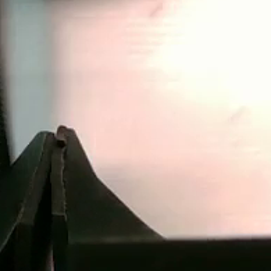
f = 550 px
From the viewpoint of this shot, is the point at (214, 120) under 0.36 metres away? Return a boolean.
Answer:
True
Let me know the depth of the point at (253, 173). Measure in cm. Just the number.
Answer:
25.3
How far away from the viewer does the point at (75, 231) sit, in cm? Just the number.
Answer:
8.2
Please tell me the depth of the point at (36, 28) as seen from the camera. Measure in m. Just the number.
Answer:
0.255
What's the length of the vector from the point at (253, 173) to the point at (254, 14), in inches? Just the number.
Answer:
2.8
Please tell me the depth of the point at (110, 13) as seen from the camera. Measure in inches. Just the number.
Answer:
10.0
